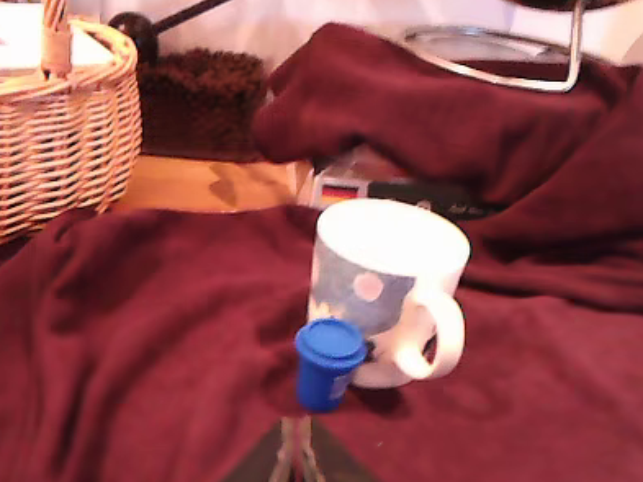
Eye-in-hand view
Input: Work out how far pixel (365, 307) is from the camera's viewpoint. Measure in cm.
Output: Approximately 38.6 centimetres
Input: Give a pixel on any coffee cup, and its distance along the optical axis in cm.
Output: (386, 290), 37.7 centimetres
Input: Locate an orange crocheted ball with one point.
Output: Orange crocheted ball not visible
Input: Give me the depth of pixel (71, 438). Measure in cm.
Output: Approximately 33.1 centimetres
